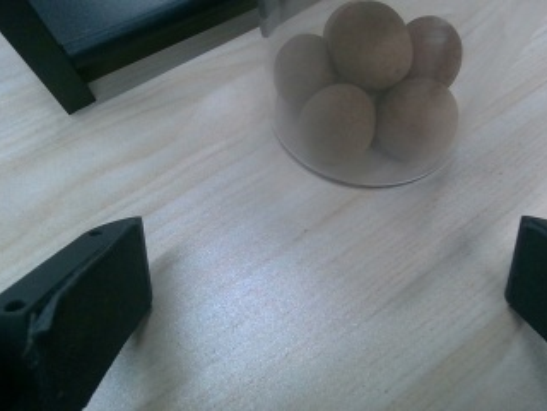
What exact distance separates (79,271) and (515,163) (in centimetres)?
12.3

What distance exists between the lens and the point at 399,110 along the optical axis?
0.276 ft

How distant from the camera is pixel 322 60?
0.262ft

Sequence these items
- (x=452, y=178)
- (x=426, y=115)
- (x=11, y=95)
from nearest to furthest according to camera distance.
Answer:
(x=426, y=115)
(x=452, y=178)
(x=11, y=95)

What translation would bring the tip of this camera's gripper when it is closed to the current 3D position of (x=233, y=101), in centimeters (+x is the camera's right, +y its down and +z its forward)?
(-2.9, -4.4, 1.7)

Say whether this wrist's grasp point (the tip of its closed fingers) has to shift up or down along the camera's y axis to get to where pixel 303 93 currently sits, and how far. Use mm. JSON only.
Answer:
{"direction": "up", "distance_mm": 35}

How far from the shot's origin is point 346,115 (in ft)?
0.288

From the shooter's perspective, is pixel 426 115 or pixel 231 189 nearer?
pixel 426 115

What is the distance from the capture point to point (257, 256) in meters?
0.105

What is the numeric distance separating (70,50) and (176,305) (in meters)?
0.085

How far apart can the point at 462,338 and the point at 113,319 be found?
83 mm

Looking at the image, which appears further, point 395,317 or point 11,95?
point 11,95

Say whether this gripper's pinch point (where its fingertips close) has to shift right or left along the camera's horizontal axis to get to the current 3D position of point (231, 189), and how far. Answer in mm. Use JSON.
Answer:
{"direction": "left", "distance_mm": 28}

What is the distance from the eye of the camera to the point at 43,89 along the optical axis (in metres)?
0.136

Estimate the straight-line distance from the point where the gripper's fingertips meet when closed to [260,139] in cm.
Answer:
3.6

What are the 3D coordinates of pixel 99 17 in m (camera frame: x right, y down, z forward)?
(-0.062, -0.067, 0.135)

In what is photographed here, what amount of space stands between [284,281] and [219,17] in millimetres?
103

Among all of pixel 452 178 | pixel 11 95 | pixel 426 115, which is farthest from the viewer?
pixel 11 95

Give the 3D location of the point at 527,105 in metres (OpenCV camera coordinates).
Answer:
(0.088, -0.035, 0.124)

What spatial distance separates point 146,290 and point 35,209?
0.160ft

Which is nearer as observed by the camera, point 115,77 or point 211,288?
point 211,288

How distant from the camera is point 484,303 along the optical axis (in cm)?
9.6

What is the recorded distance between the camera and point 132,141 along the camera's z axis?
4.91 inches

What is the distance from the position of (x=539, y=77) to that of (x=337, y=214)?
0.094 m

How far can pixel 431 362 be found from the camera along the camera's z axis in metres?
0.091

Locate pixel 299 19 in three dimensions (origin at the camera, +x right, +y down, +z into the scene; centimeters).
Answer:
(0.6, -3.8, 7.6)

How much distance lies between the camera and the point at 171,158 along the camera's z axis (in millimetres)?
121
